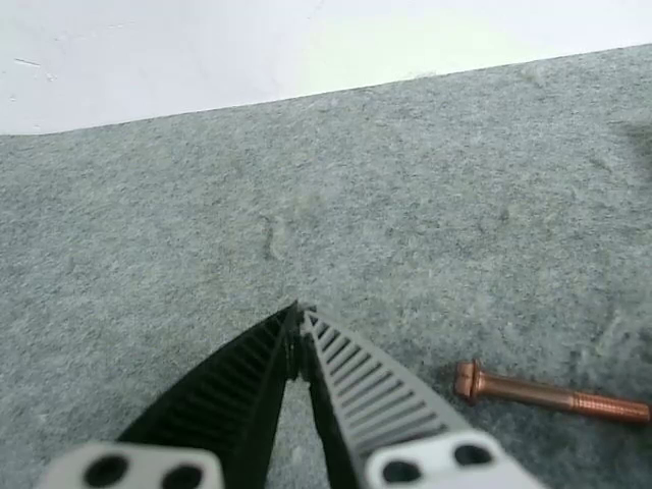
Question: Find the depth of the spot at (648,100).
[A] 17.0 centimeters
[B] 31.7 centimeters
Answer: [B] 31.7 centimeters

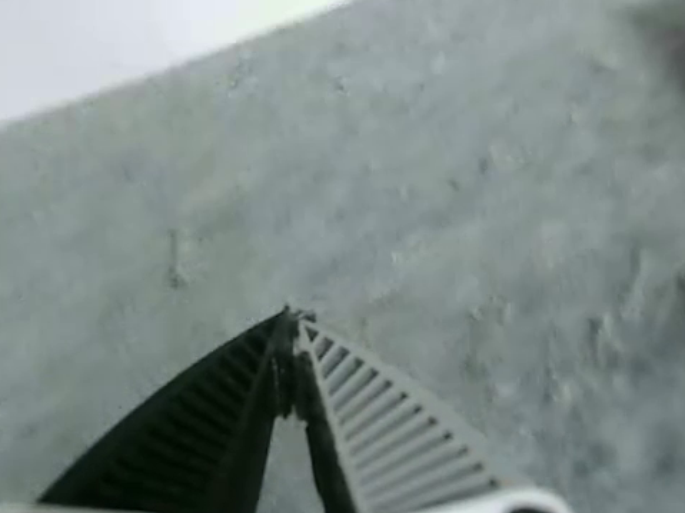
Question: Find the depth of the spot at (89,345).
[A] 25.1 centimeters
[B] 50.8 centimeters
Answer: [A] 25.1 centimeters

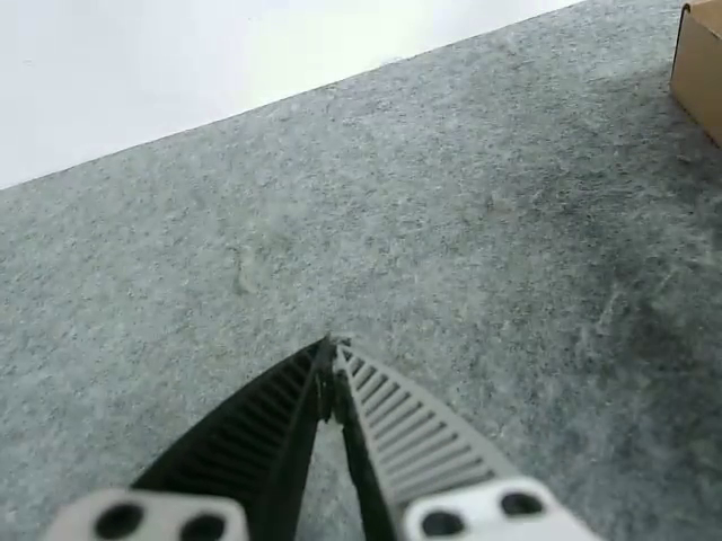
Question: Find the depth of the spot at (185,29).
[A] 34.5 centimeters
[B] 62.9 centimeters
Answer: [A] 34.5 centimeters

